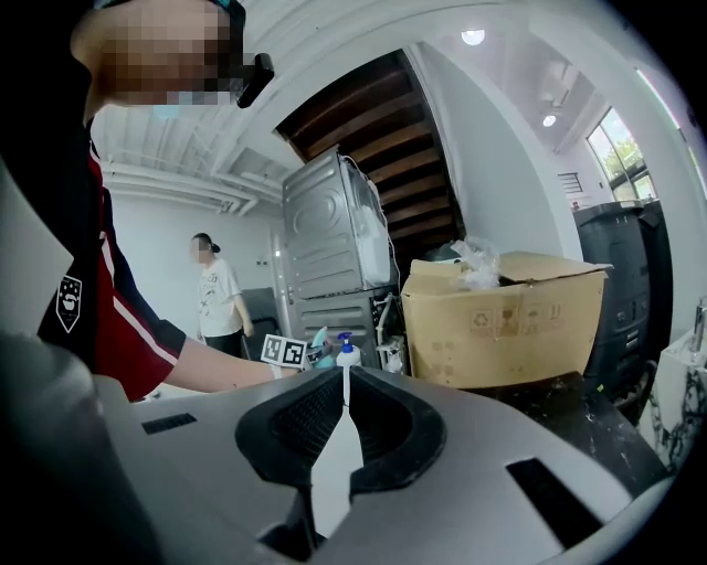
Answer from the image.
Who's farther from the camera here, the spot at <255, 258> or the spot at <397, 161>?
The spot at <255, 258>.

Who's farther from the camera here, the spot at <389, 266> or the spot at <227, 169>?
The spot at <227, 169>.

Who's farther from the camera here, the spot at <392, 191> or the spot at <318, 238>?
The spot at <392, 191>.

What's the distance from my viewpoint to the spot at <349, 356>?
1.4 ft.

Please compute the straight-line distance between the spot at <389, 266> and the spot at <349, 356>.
2.1 ft.

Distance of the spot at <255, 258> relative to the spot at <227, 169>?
4.1 ft.

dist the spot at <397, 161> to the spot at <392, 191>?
1.2 ft.

